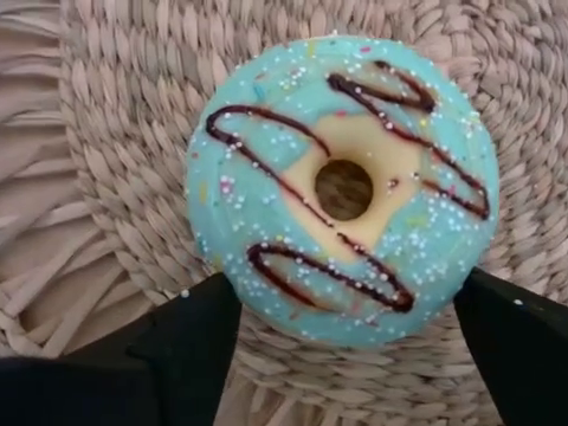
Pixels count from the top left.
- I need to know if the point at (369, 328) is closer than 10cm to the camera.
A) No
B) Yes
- B)
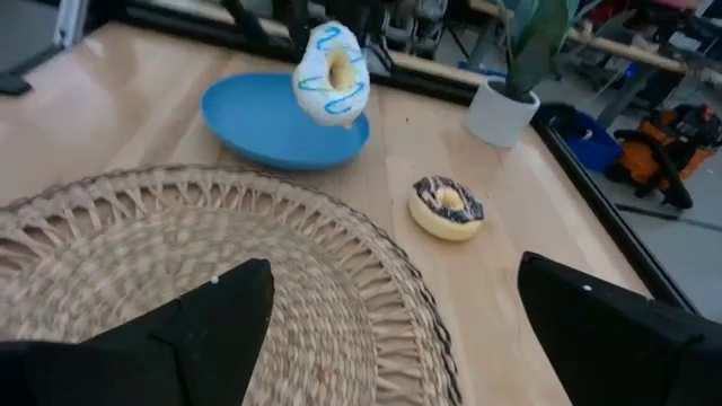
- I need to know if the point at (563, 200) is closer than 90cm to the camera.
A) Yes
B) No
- A)
